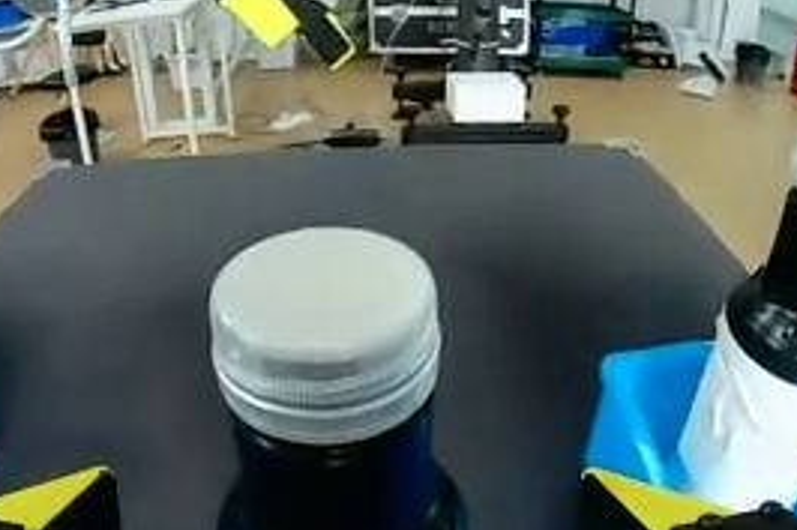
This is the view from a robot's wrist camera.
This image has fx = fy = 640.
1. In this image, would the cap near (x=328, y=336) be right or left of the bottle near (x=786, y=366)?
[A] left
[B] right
A
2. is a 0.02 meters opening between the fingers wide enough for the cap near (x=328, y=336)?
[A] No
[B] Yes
A
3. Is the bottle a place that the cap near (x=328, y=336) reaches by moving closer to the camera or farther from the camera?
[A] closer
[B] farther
B
